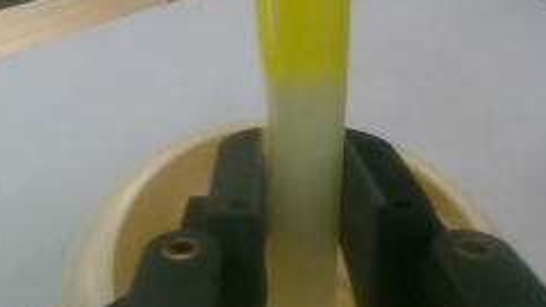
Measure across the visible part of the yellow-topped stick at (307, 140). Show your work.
Physical size ≈ 1.4 cm
Endpoints: (268, 138), (343, 142)
Apparent size = √((343 - 268)² + (142 - 138)²) = 75 px
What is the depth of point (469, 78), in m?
0.34
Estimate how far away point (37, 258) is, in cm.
20.7
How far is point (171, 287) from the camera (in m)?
0.06
